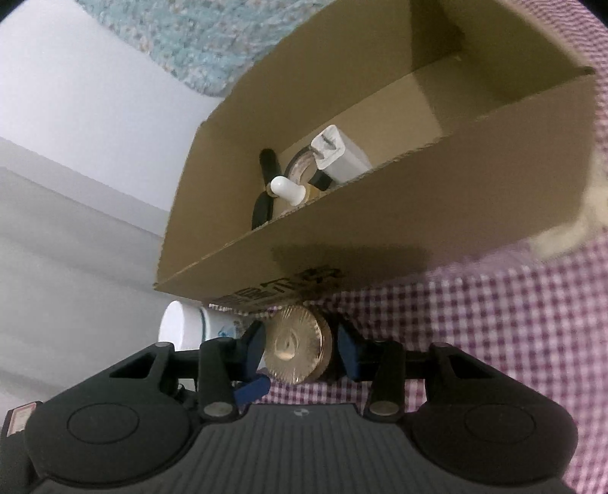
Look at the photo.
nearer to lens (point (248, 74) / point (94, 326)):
Point (248, 74)
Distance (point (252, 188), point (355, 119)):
150mm
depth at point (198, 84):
886mm
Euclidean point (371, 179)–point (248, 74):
241mm
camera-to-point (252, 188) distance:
344mm
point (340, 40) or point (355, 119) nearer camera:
Point (340, 40)
